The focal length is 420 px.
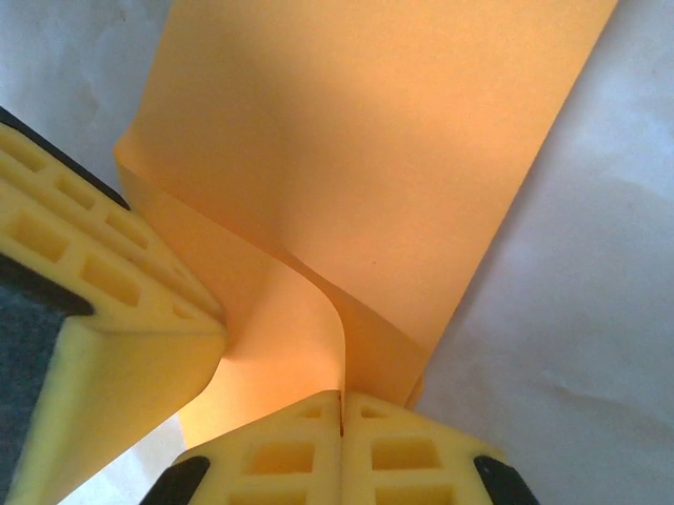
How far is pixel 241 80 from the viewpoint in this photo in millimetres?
98

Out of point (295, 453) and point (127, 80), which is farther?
point (127, 80)

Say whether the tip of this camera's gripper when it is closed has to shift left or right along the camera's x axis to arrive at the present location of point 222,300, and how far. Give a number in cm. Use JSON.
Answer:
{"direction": "left", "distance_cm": 2.8}

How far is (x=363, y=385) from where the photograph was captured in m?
0.089

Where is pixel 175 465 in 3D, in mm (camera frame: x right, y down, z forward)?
(-24, 31, 62)

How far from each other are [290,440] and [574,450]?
2.11 inches

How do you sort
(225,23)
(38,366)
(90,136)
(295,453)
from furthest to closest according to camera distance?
(90,136) > (225,23) > (295,453) > (38,366)

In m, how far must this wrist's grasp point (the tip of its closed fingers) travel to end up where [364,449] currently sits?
0.027

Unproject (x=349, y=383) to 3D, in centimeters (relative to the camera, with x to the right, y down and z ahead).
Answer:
(0.3, 2.7, 9.0)

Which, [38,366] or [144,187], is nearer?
[38,366]

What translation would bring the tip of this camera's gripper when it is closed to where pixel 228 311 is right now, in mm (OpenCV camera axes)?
(-27, -22, 6)

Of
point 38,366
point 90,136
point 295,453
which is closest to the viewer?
point 38,366

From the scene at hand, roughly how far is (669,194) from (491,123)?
3.2cm

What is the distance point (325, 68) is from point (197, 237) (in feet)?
0.164

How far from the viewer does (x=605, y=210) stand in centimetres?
7.4

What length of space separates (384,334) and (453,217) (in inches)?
1.10

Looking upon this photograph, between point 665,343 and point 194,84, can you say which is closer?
point 665,343

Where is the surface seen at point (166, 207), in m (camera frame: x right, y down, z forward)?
(-0.044, -0.013, 0.106)

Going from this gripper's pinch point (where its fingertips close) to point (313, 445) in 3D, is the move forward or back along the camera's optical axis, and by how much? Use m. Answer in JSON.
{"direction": "back", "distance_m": 0.025}

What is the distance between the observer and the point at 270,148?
9.6 cm

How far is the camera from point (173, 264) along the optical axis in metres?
0.090

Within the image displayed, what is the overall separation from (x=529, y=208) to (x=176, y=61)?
9.2 centimetres

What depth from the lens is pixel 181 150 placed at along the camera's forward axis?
105 millimetres

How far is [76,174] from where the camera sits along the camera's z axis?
0.285ft

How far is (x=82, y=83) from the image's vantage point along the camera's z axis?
0.391ft

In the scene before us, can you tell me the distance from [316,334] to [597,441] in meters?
0.058

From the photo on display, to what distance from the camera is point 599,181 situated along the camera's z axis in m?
0.074
